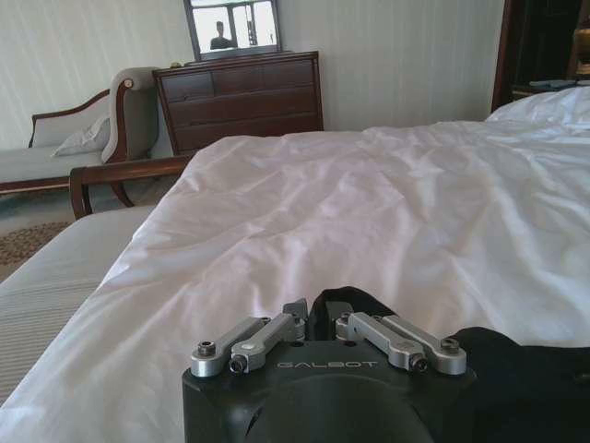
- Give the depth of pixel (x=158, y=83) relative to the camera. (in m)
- That's 2.49 meters.
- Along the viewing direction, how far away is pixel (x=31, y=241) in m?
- Around 2.17 meters.
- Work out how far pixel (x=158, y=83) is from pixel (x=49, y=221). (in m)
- Around 1.19 meters, point to point.
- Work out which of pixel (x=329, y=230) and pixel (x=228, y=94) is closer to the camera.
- I'd say pixel (x=329, y=230).
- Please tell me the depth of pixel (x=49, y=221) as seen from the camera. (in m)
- Somewhere near 2.45 meters.
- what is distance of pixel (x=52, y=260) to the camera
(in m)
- Depth: 0.94 meters.
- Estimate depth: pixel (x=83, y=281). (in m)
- Roughly 0.83 meters.
